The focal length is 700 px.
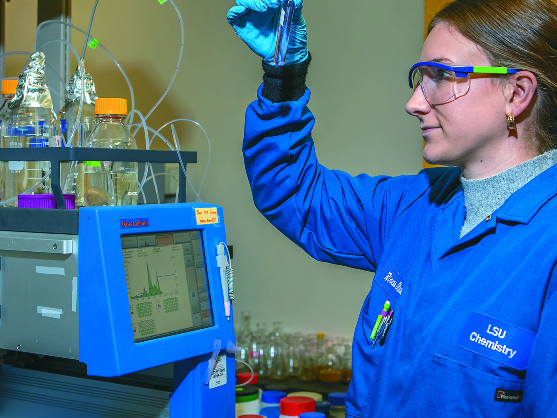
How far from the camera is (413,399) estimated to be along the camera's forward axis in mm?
1081

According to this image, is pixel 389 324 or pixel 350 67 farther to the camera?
pixel 350 67

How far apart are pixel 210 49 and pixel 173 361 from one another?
8.63 feet

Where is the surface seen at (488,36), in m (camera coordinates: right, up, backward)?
(0.34, 0.28, -1.14)

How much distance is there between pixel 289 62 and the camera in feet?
4.22

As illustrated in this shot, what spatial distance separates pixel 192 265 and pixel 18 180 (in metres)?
0.47

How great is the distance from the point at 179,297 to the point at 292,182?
0.31m

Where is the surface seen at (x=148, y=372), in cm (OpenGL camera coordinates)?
(-26, -32, -138)

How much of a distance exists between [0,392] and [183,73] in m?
2.47

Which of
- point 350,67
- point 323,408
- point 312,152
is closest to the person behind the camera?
point 312,152

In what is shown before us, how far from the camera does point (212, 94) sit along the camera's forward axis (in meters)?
3.65

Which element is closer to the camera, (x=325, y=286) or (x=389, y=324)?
(x=389, y=324)

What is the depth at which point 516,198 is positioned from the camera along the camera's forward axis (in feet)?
3.66

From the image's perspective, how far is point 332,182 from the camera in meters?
1.42

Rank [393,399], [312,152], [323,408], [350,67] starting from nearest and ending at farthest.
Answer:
1. [393,399]
2. [312,152]
3. [323,408]
4. [350,67]

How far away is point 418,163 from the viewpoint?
301cm

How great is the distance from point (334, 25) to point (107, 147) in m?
2.18

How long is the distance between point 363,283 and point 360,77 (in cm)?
94

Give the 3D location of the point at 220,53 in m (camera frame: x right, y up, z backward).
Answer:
(-0.30, 0.80, -3.60)

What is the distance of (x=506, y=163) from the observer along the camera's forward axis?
1179 millimetres

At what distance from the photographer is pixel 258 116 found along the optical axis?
51.9 inches

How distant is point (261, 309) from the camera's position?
3.56 metres

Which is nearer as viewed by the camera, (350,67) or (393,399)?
(393,399)
